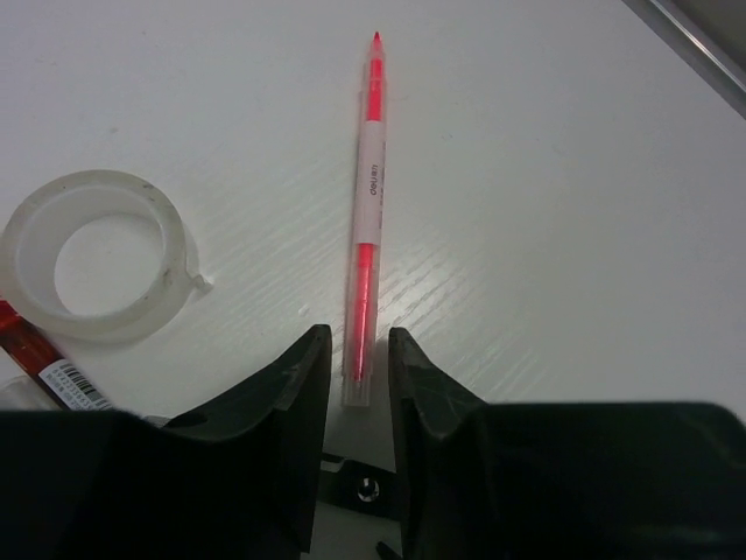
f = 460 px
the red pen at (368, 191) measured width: 10 mm
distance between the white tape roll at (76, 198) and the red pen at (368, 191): 93 mm
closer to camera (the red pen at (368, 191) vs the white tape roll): the white tape roll
